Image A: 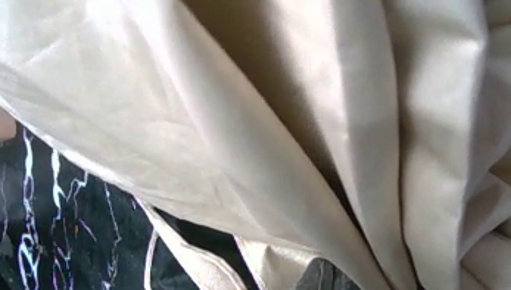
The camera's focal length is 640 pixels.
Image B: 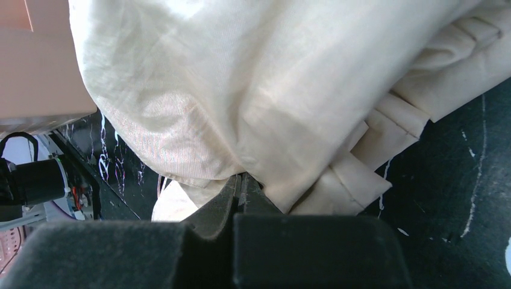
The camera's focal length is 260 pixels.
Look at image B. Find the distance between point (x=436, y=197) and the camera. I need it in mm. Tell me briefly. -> Seen from the camera, point (x=436, y=197) lies at a depth of 95 mm.
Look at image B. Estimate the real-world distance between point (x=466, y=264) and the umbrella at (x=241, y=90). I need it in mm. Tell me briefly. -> The straight-line distance between point (x=466, y=264) and the umbrella at (x=241, y=90) is 108 mm.
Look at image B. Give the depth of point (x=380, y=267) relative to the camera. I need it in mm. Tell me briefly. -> The estimated depth of point (x=380, y=267) from the camera is 29 mm.
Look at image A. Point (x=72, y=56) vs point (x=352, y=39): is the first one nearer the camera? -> No
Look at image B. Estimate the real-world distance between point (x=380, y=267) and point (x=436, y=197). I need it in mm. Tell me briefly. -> The straight-line distance between point (x=380, y=267) and point (x=436, y=197) is 84 mm.
